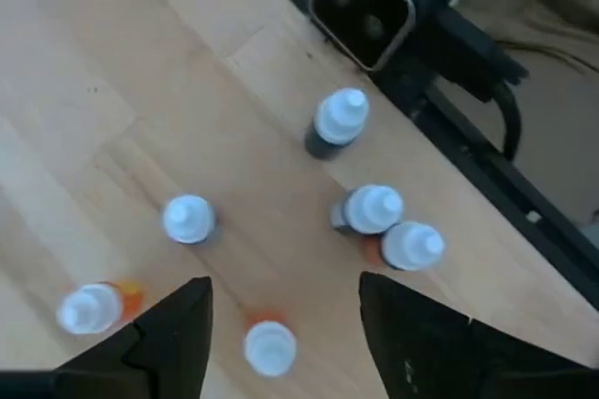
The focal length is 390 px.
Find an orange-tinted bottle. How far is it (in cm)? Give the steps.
Location: (271, 347)
Edges: (244, 343), (296, 343)
Size in pixels = 296 - 244 = 52 px
True size ≈ 1.8 cm
Distance from the camera = focal length * true size / size in pixels = 390 * 1.8 / 52 = 13.5 cm
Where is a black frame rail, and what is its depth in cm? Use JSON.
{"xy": [482, 154], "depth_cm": 17.2}
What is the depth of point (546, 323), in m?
0.163
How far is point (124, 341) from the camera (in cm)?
6.7
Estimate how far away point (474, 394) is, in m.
0.061
